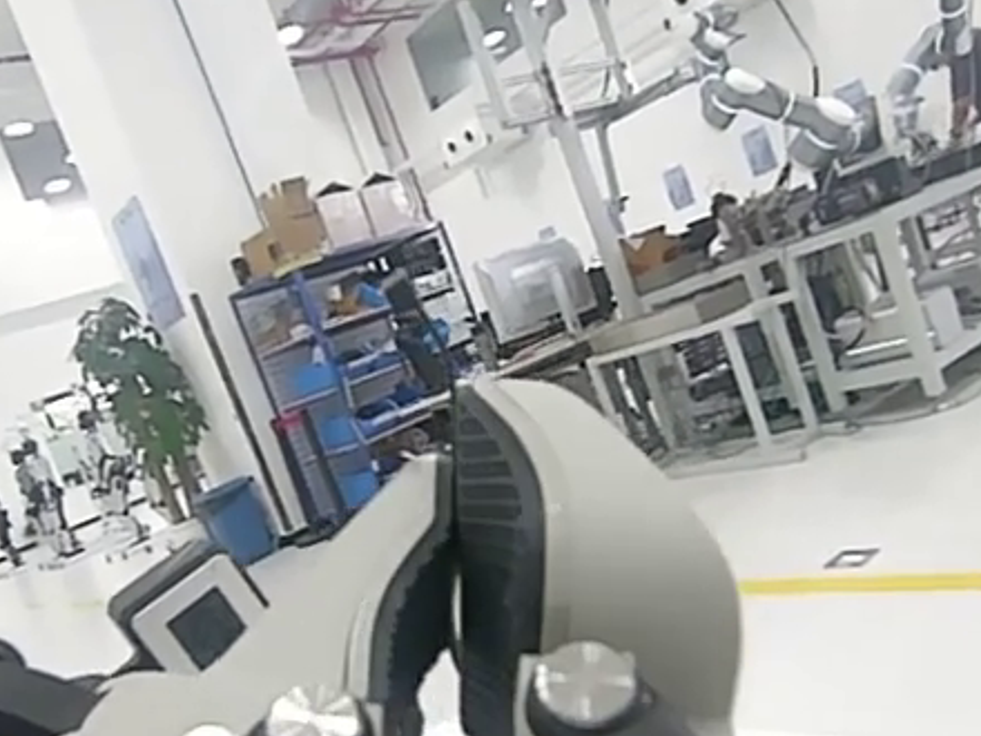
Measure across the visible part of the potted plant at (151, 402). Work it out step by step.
True span: about 97.4 cm
Endpoints: (96, 307), (201, 486)
Span in pixels = sqrt((201 - 96)^2 + (486 - 307)^2) = 208 px
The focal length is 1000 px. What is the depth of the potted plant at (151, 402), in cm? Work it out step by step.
Distance = focal length * true span / span in pixels = 1000 * 97.4 / 208 = 468.3 cm
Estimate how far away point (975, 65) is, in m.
4.254
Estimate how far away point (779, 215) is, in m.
4.174
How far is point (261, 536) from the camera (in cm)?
465.3
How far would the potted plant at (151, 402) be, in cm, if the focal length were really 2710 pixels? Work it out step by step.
Distance = focal length * true span / span in pixels = 2710 * 97.4 / 208 = 1269.0 cm
